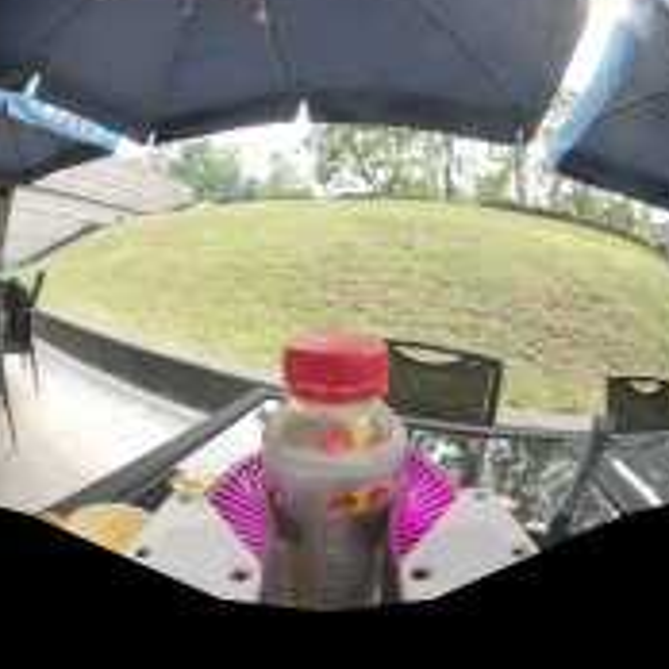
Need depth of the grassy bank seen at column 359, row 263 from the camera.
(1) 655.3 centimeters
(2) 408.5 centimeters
(2) 408.5 centimeters
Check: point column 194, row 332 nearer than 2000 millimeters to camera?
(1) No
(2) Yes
(1) No
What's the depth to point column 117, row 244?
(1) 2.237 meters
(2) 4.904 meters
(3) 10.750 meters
(2) 4.904 meters
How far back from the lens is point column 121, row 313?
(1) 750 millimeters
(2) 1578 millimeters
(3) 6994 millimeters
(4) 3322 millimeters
(4) 3322 millimeters
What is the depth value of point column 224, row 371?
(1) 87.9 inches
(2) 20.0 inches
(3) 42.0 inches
(1) 87.9 inches
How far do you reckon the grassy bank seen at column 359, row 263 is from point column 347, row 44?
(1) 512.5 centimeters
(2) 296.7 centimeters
(2) 296.7 centimeters
